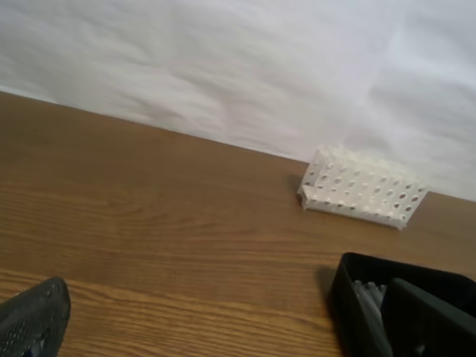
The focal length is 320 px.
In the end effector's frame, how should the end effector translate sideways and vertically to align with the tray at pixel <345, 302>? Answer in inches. right: 4.4 inches / down: 7.1 inches
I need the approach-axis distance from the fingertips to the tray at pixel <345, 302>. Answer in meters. 0.169 meters
